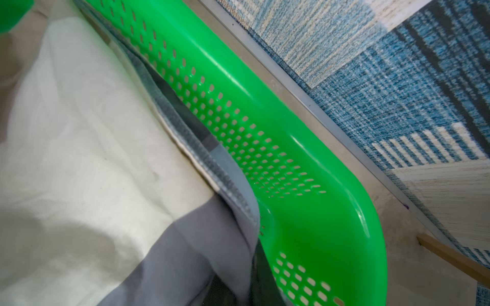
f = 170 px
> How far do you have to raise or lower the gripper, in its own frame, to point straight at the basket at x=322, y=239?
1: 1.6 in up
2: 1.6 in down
2: 1.6 in down
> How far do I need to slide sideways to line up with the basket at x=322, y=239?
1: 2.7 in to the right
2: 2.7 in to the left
1: 2.7 in to the right
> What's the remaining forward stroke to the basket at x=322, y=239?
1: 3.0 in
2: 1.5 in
2: 1.5 in
